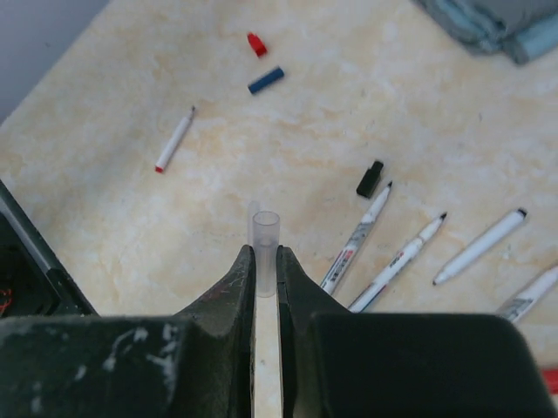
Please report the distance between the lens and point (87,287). 0.363 m
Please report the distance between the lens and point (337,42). 0.367 m
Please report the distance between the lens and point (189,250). 0.337 m
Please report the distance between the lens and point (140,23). 0.503 m
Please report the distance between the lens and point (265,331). 0.285 m
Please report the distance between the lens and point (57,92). 0.512 m
